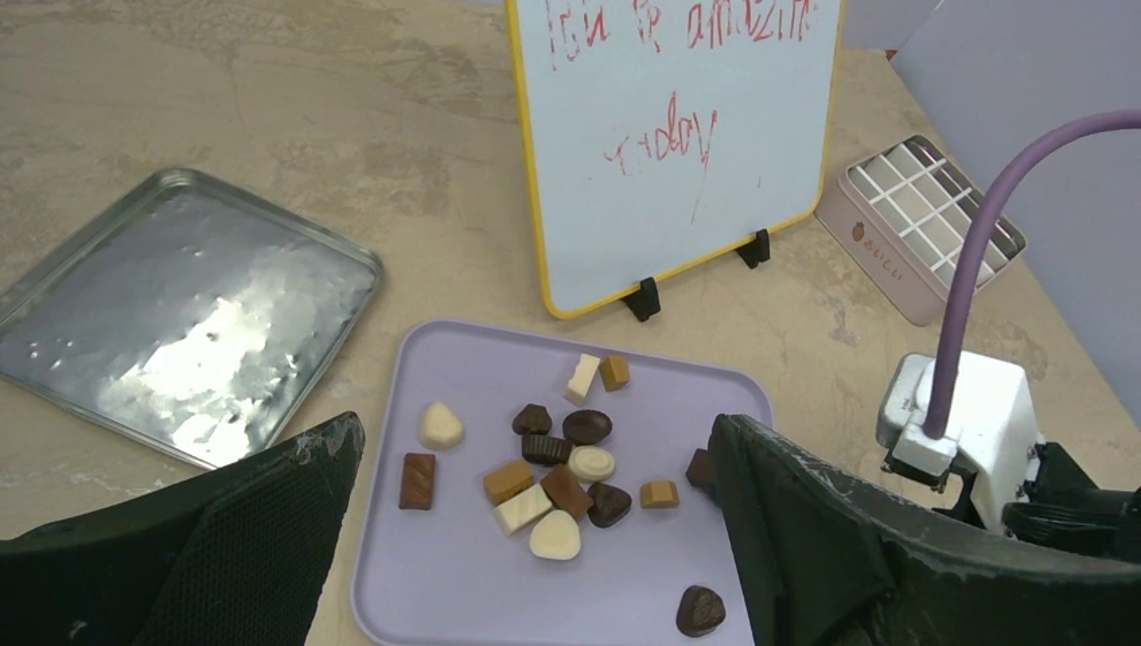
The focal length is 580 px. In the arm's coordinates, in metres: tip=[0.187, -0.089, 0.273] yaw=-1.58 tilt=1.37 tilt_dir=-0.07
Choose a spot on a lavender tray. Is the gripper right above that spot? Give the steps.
Lavender tray: pixel (454, 586)
Going straight down, the gripper lands at: (451, 571)
Gap right in the picture ≈ 0.003 m
Gap up in the picture ≈ -0.008 m
Picture right, in the arm's axes = (cos(yaw), sin(yaw)) = (cos(-1.58), sin(-1.58)) = (-0.009, -1.000)
Picture up, in the arm's axes = (-sin(yaw), cos(yaw)) = (1.000, -0.009)
Move = gap right × picture right + gap up × picture up = 0.003 × (-0.009, -1.000) + (-0.008) × (1.000, -0.009) = (-0.008, -0.003) m
New position = tip + move = (0.187, -0.089) + (-0.008, -0.003) = (0.179, -0.092) m
Length of the move = √((-0.008)² + (-0.003)²) = 0.009 m
Lined up (within 0.02 m)? 0.009 < 0.02, so yes
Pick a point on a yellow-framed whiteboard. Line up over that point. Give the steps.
Yellow-framed whiteboard: pixel (676, 88)
Going straight down, the gripper lands at: (451, 571)
Gap right in the picture ≈ 0.117 m
Gap up in the picture ≈ 0.324 m
Picture right, in the arm's axes = (cos(yaw), sin(yaw)) = (cos(-1.58), sin(-1.58)) = (-0.009, -1.000)
Picture up, in the arm's axes = (-sin(yaw), cos(yaw)) = (1.000, -0.009)
Move = gap right × picture right + gap up × picture up = 0.117 × (-0.009, -1.000) + 0.324 × (1.000, -0.009) = (0.323, -0.120) m
New position = tip + move = (0.187, -0.089) + (0.323, -0.120) = (0.510, -0.209) m
Length of the move = √(0.323² + (-0.120)²) = 0.345 m
Lined up already (within 0.02 m)? 0.345 ≥ 0.02, so no
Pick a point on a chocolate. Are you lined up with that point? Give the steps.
Chocolate: pixel (588, 424)
Going straight down, the gripper lands at: (451, 571)
Gap right in the picture ≈ 0.085 m
Gap up in the picture ≈ 0.100 m
Picture right, in the arm's axes = (cos(yaw), sin(yaw)) = (cos(-1.58), sin(-1.58)) = (-0.009, -1.000)
Picture up, in the arm's axes = (-sin(yaw), cos(yaw)) = (1.000, -0.009)
Move = gap right × picture right + gap up × picture up = 0.085 × (-0.009, -1.000) + 0.100 × (1.000, -0.009) = (0.099, -0.086) m
New position = tip + move = (0.187, -0.089) + (0.099, -0.086) = (0.286, -0.175) m
Length of the move = √(0.099² + (-0.086)²) = 0.131 m
Lined up (within 0.02 m)? 0.131 ≥ 0.02, so no
